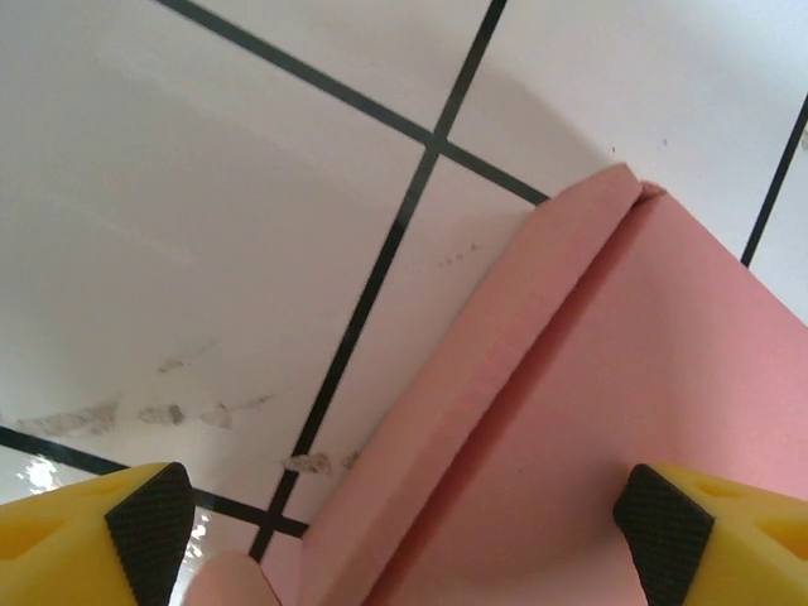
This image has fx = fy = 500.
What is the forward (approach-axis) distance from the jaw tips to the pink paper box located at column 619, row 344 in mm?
Estimated 10 millimeters.

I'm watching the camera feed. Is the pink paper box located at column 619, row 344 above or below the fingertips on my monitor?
In the photo, the pink paper box located at column 619, row 344 is above the fingertips.

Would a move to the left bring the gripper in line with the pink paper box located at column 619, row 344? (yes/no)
No

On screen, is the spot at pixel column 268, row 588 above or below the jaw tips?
In the picture, the spot at pixel column 268, row 588 is below the jaw tips.

